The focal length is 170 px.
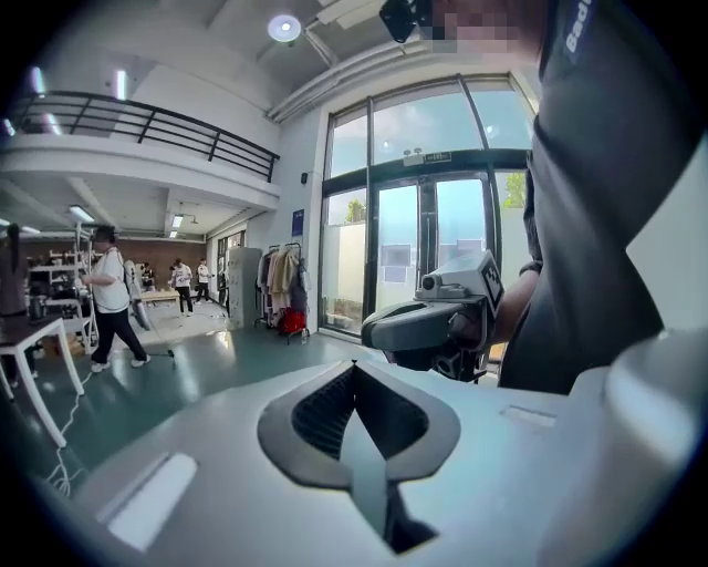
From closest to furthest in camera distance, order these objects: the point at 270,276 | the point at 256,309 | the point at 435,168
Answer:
the point at 435,168
the point at 270,276
the point at 256,309

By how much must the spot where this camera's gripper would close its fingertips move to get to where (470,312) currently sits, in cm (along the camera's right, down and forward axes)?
(10.3, -2.2, 2.8)

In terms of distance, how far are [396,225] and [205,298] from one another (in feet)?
21.448

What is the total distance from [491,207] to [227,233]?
6211mm

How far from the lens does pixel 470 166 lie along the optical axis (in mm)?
1440

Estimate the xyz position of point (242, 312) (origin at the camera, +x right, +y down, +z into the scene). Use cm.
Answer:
(-212.0, 64.4, 283.0)

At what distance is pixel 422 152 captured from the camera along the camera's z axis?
66.86 inches

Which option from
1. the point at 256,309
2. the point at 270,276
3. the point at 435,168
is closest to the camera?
the point at 435,168

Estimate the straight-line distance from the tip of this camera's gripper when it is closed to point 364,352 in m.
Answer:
2.102

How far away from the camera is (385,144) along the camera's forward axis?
194.9 centimetres

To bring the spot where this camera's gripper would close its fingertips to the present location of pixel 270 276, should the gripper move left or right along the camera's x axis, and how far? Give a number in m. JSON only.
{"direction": "left", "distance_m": 1.167}

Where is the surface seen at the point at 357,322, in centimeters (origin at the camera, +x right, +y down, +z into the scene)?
(6.5, 62.3, 233.8)

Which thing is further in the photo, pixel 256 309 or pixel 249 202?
pixel 256 309

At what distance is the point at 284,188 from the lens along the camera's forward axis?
8.738 ft

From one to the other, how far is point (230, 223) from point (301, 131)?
2.957 meters

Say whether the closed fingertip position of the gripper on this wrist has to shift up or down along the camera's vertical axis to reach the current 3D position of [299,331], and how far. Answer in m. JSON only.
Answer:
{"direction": "down", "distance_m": 0.700}

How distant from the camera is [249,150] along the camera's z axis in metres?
2.261

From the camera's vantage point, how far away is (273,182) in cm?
284.2

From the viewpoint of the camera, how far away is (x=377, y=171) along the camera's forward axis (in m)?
2.016

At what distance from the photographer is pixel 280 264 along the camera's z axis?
2.144m

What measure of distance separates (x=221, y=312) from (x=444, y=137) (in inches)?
220.78

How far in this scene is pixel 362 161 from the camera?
216.6cm

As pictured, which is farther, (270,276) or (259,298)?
(259,298)

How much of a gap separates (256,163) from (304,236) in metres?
1.807

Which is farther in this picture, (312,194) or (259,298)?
(259,298)

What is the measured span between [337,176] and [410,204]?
4.106 ft

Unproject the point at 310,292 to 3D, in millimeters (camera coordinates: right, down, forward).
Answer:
(-657, 207, 2492)
